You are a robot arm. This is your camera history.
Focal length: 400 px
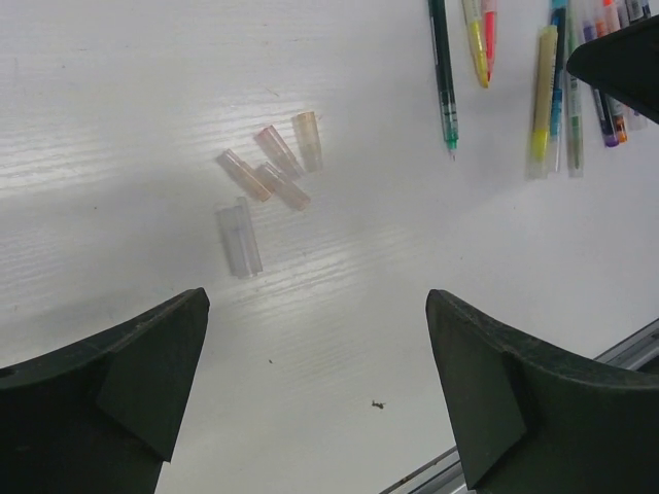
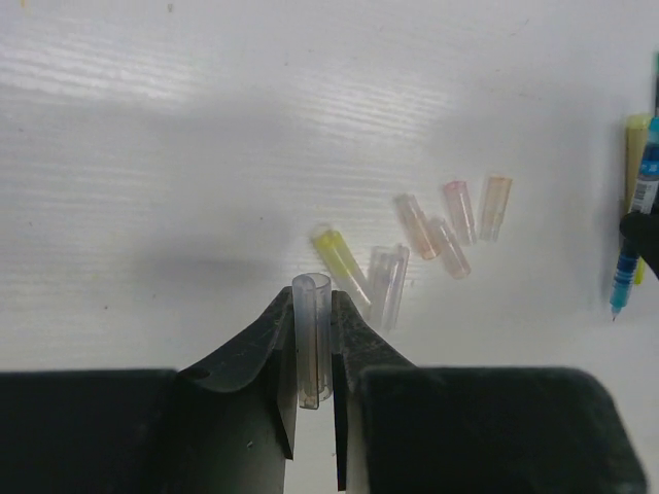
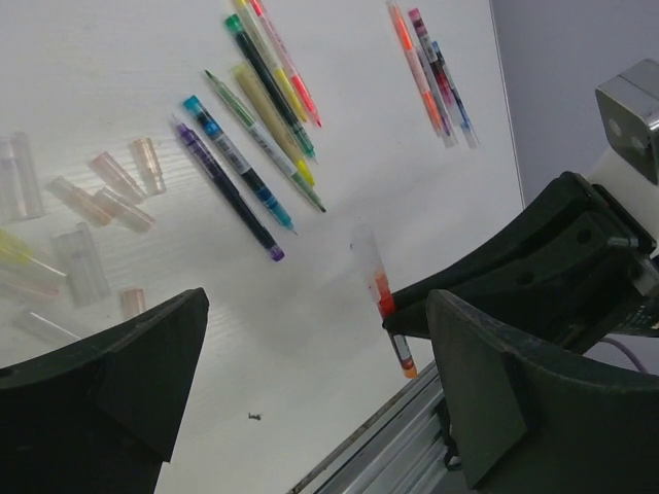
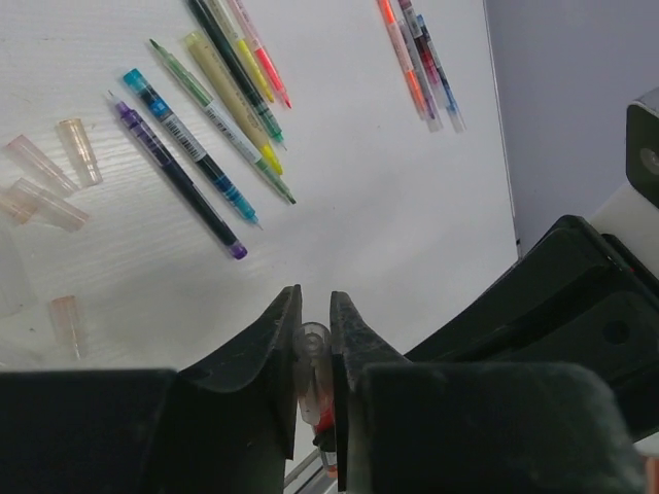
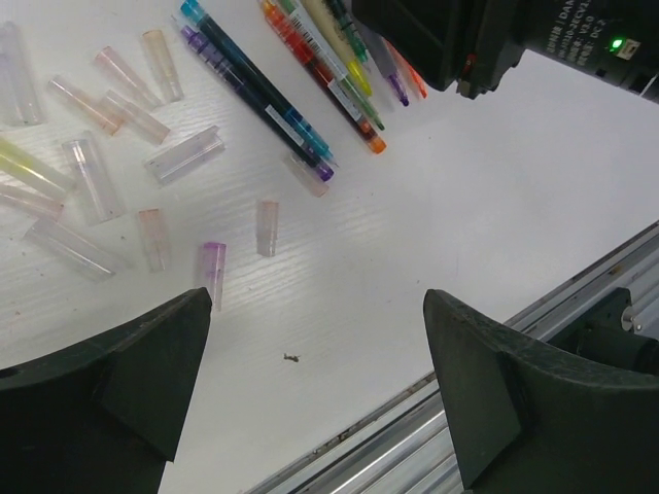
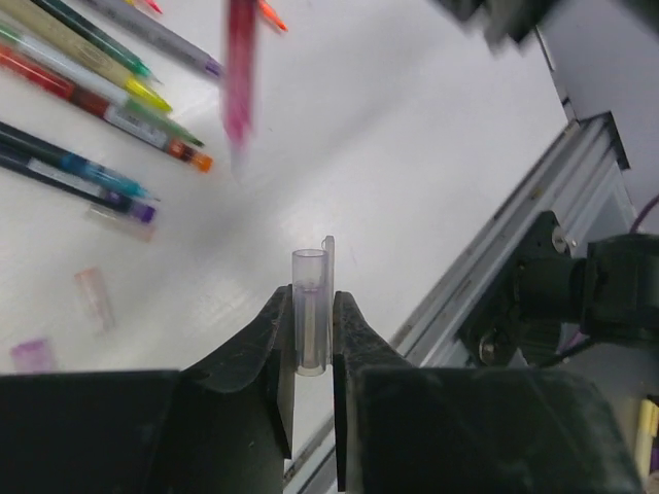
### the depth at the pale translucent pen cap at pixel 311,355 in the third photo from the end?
5.2 in

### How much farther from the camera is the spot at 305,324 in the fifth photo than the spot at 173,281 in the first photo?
2.3 in

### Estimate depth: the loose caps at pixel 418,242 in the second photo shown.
7.8 in

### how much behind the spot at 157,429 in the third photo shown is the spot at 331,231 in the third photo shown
9.3 in

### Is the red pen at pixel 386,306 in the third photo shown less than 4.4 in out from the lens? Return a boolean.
false

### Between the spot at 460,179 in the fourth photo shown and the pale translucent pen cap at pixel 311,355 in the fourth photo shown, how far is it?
16.3 in

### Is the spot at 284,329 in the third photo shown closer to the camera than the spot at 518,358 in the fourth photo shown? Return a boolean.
false

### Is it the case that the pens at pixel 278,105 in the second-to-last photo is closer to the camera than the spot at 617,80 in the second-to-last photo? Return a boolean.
false

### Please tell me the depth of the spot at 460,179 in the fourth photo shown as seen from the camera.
19.3 in

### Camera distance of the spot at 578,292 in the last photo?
13.5 in

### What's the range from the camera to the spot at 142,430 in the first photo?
3.9 in

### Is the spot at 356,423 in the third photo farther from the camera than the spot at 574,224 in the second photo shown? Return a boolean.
true

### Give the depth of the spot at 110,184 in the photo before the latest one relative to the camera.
8.0 in

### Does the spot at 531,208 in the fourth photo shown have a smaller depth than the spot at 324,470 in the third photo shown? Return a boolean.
false

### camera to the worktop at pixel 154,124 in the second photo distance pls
5.9 in

